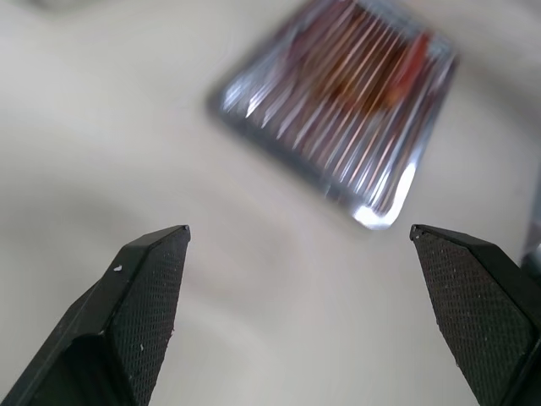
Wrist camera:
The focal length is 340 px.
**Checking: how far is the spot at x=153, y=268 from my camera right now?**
7.6 centimetres.

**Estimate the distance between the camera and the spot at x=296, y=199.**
20.2 centimetres.

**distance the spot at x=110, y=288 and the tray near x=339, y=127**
20.2 centimetres.

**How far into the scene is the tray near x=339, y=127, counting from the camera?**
23.7 centimetres.

